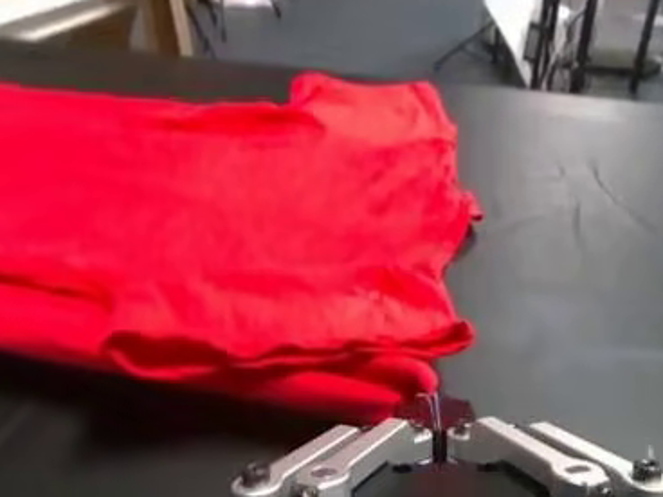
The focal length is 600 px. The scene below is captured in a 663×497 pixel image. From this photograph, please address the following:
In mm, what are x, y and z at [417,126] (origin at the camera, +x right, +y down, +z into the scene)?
(66, -93, 454)

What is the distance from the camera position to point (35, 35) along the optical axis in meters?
1.006

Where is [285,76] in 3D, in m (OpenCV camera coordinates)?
(-0.046, -0.182, 0.647)

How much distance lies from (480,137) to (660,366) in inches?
11.03

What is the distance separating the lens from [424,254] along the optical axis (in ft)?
1.069

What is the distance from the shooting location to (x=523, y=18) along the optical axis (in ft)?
9.722

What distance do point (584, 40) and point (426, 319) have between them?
2.035 m

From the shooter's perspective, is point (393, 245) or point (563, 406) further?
point (393, 245)

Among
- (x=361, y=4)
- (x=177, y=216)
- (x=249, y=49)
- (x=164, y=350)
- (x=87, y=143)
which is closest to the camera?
(x=164, y=350)

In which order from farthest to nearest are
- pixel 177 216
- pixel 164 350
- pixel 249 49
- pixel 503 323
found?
pixel 249 49
pixel 177 216
pixel 503 323
pixel 164 350

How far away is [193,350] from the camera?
0.237m

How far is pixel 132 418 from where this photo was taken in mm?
261

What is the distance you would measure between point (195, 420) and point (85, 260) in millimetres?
107

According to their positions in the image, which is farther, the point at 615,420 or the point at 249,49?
the point at 249,49

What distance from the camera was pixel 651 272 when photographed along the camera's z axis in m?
0.337

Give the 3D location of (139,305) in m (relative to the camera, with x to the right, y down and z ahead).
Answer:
(-0.077, 0.023, 0.254)

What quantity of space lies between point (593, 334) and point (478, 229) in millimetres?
112

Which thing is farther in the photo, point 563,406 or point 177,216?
point 177,216

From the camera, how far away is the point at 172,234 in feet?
1.102

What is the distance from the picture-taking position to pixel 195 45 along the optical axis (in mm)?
3438

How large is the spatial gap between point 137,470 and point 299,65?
10.662ft

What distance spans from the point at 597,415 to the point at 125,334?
0.655ft

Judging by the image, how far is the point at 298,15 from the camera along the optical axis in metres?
4.246
